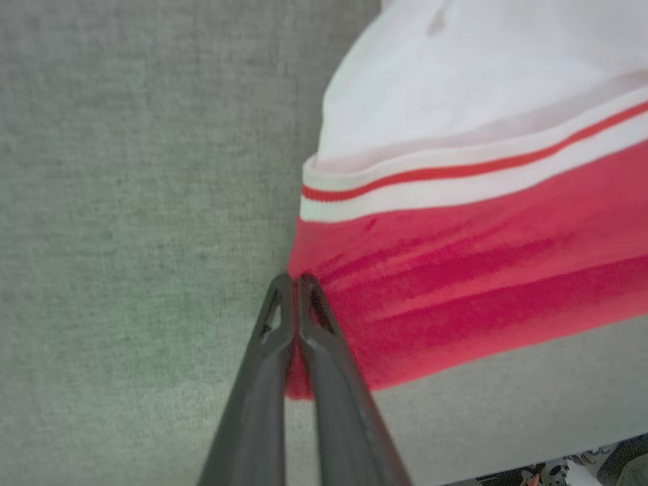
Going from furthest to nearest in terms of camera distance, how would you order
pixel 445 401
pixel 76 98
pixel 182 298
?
pixel 445 401 > pixel 182 298 > pixel 76 98

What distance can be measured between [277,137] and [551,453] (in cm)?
23.3

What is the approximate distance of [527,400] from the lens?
175mm

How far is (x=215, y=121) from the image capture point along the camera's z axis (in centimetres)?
10.6

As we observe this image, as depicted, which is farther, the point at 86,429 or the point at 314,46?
the point at 86,429

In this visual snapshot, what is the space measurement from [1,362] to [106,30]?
0.136 meters

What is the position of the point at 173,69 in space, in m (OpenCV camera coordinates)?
(-0.048, -0.056, 0.100)

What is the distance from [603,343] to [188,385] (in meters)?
0.195

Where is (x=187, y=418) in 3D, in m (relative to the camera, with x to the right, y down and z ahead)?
(-0.063, 0.081, 0.149)

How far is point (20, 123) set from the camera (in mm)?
98

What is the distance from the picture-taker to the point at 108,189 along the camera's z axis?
108mm

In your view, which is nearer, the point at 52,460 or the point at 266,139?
the point at 266,139

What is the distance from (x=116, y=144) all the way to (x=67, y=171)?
20mm

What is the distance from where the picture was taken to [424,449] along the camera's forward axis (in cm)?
18.1

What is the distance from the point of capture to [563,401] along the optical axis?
0.589 ft

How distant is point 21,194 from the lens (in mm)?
104

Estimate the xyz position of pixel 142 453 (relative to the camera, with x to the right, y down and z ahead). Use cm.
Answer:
(-8.6, 10.0, 15.0)

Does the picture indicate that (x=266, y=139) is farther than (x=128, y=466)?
No

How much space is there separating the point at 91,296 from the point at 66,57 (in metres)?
0.085

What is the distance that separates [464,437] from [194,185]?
0.186m

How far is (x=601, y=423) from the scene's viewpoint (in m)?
0.194

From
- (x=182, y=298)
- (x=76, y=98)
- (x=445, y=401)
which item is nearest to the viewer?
(x=76, y=98)

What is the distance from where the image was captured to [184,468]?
158 millimetres
